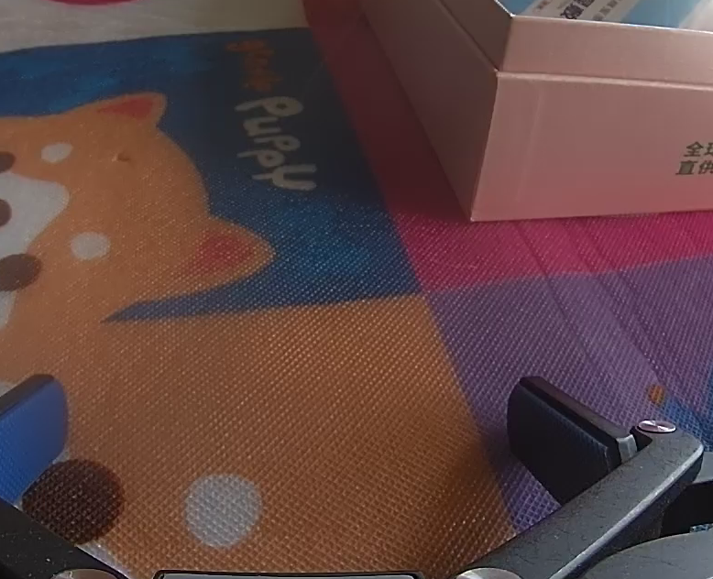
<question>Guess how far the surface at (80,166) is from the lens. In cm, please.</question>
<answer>22.3 centimeters.</answer>
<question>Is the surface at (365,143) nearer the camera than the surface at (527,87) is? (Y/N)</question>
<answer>N</answer>
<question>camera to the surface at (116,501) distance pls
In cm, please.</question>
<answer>Depth: 13.5 centimeters.</answer>
